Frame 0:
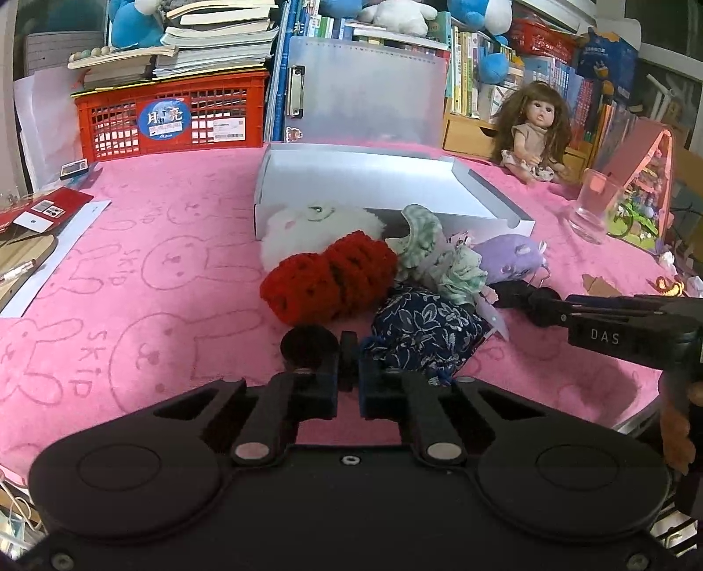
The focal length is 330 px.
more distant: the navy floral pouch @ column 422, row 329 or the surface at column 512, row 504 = navy floral pouch @ column 422, row 329
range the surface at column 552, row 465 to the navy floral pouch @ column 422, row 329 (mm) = 134
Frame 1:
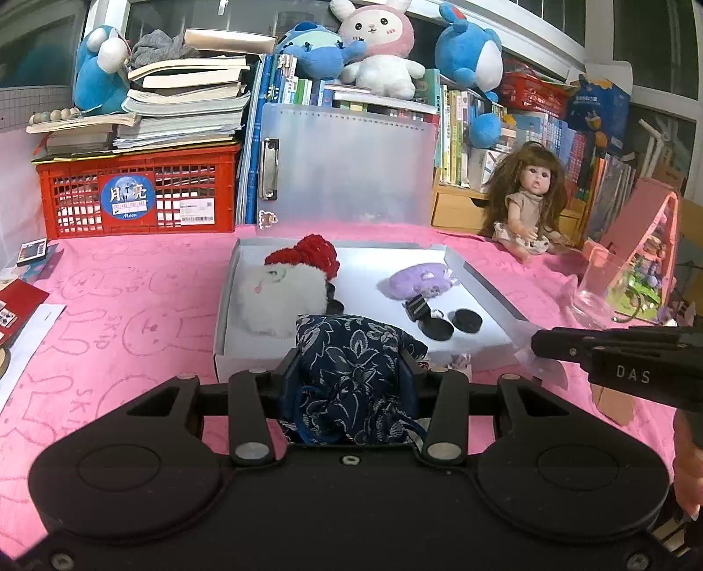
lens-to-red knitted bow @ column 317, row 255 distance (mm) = 364
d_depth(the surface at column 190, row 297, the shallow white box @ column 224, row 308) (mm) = 50
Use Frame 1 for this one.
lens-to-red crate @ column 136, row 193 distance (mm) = 444
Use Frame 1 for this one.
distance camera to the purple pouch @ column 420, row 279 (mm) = 354
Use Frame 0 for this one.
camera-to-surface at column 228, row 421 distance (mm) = 74
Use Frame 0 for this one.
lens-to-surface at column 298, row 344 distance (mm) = 184
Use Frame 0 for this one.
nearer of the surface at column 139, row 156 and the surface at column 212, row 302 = surface at column 212, row 302
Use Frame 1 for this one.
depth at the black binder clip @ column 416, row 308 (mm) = 348
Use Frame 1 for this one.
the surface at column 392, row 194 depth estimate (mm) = 583
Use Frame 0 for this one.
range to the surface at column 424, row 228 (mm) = 229
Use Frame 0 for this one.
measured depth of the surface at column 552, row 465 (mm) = 48
